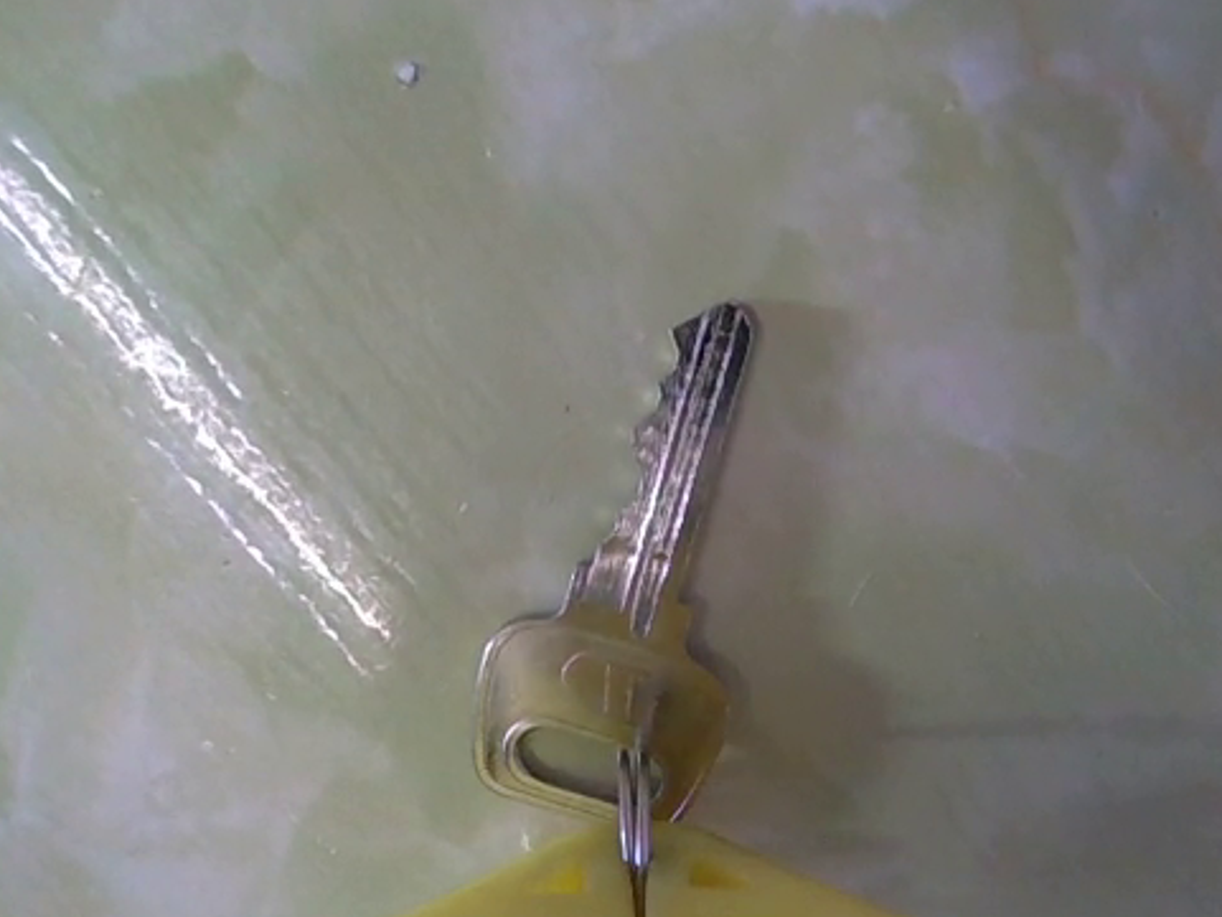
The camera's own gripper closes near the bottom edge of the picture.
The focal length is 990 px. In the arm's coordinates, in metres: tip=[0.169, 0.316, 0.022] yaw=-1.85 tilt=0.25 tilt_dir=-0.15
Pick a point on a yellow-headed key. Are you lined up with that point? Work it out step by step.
Yellow-headed key: pixel (659, 501)
Spot straight below the gripper: (639, 832)
Error right in the image ≈ 0.003 m
Error up in the image ≈ 0.034 m
Image right, in the arm's axes = (cos(yaw), sin(yaw)) = (cos(-1.85), sin(-1.85)) = (-0.276, -0.961)
Image up, in the arm's axes = (-sin(yaw), cos(yaw)) = (0.961, -0.276)
Move = error right × image right + error up × image up = 0.003 × (-0.276, -0.961) + 0.034 × (0.961, -0.276) = (0.032, -0.012) m
Goal = tip + move = (0.169, 0.316) + (0.032, -0.012) = (0.201, 0.304) m
Length of the move = √(0.032² + (-0.012)²) = 0.034 m
Lined up (within 0.02 m)? 0.034 ≥ 0.02, so no
